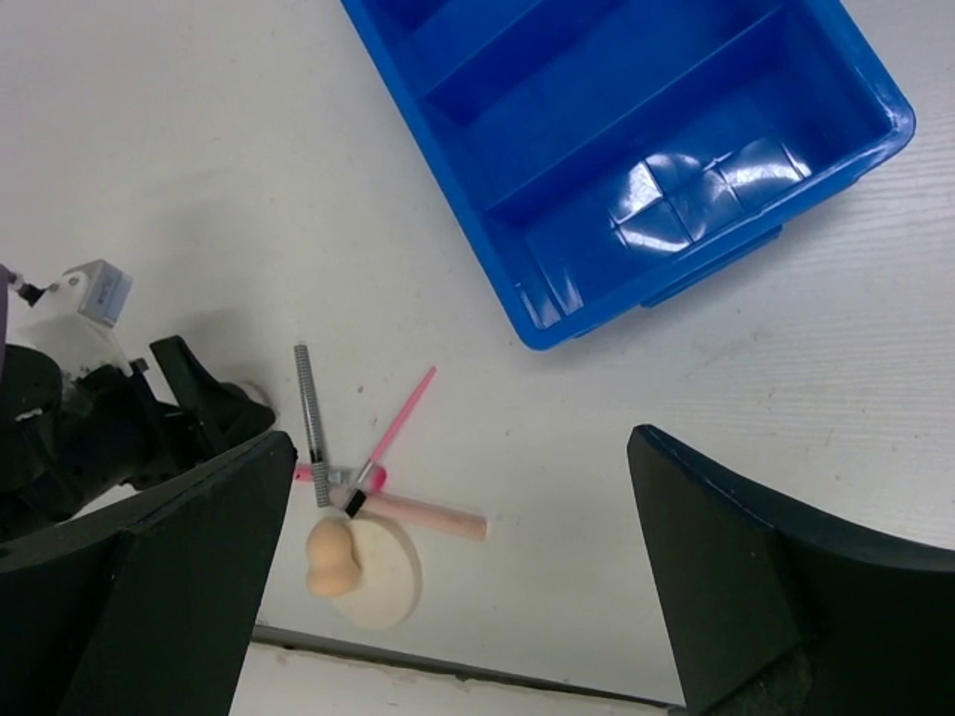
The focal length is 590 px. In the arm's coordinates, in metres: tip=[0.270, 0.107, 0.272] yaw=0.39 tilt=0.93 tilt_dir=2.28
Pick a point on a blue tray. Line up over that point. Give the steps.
Blue tray: at (618, 145)
Where the gripper would land: (628, 387)
Error right in the picture ≈ 0.004 m
Error up in the picture ≈ 0.140 m
Picture right, in the arm's axes = (cos(yaw), sin(yaw)) = (cos(0.39), sin(0.39)) = (0.925, 0.380)
Picture up, in the arm's axes = (-sin(yaw), cos(yaw)) = (-0.380, 0.925)
Move = error right × picture right + error up × picture up = 0.004 × (0.925, 0.380) + 0.140 × (-0.380, 0.925) = (-0.050, 0.131) m
Goal = tip + move = (0.270, 0.107) + (-0.050, 0.131) = (0.220, 0.238) m
Length of the move = √((-0.050)² + 0.131²) = 0.140 m
Lined up before the move (within 0.02 m)? 0.140 ≥ 0.02, so no
